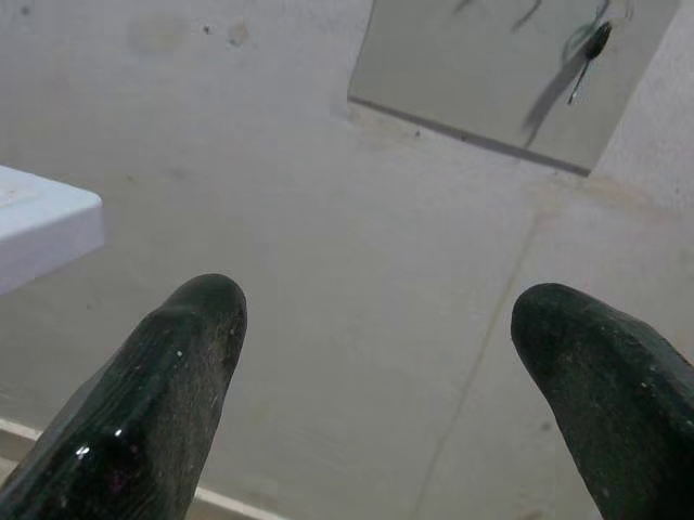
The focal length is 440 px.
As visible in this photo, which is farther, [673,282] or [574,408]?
[673,282]

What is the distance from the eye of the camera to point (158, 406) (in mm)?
60

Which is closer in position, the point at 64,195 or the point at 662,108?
the point at 64,195

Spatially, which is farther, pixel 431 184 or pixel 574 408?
pixel 431 184

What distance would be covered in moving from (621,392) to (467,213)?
496 millimetres

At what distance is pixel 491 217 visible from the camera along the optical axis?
1.787 ft

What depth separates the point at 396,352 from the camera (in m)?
0.640

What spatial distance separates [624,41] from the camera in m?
0.453

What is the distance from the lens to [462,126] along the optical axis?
50.8cm

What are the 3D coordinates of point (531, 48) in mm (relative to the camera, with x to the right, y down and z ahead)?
(185, -219, 465)

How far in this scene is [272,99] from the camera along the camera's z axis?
532 millimetres

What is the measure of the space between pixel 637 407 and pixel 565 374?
19 mm

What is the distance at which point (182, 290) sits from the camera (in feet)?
0.293

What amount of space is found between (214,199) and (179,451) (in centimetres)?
56.1

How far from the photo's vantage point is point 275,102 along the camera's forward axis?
0.533m

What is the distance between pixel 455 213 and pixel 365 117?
0.160m

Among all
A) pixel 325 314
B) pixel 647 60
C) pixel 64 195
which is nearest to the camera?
pixel 64 195

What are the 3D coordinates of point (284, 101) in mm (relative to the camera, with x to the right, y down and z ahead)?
(-84, -187, 531)

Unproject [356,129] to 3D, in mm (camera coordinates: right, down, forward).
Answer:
(2, -152, 529)

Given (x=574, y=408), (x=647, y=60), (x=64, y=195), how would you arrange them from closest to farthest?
(x=574, y=408), (x=64, y=195), (x=647, y=60)

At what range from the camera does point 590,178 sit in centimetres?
51.0

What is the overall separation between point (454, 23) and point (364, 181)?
7.76 inches
